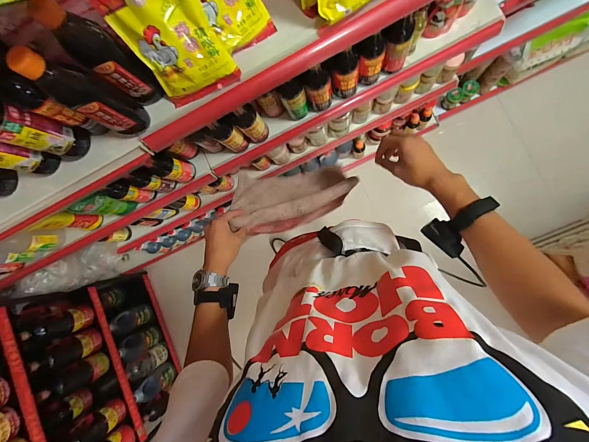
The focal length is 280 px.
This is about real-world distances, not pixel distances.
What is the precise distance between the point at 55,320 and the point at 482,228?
5.117ft

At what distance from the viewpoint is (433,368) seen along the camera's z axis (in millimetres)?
199

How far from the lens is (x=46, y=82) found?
1.255ft

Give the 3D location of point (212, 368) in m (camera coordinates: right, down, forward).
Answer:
(-0.106, 0.191, 0.359)

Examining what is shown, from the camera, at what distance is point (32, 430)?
3.013 feet

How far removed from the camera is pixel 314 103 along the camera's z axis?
0.765m

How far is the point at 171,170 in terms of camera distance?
752 mm

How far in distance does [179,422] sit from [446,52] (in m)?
1.009

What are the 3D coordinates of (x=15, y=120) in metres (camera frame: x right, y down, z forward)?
(-0.450, -0.161, 0.447)

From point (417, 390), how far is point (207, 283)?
39.6 cm

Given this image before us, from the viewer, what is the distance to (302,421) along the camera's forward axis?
191 mm

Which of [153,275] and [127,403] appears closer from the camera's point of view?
[127,403]

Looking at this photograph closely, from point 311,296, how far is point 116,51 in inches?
19.25

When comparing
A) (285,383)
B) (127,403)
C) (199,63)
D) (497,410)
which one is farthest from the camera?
(127,403)

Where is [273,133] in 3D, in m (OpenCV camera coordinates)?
(-0.063, -0.268, 0.844)

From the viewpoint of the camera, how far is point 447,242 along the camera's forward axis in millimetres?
468

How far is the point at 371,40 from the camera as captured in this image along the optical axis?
613 millimetres

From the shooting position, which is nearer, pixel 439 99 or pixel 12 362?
pixel 12 362

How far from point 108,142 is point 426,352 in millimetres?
691

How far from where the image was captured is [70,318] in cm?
122.3

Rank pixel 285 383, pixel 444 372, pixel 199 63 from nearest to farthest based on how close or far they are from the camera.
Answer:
pixel 444 372 < pixel 285 383 < pixel 199 63

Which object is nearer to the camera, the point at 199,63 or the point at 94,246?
the point at 199,63

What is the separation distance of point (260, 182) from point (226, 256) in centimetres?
28.4
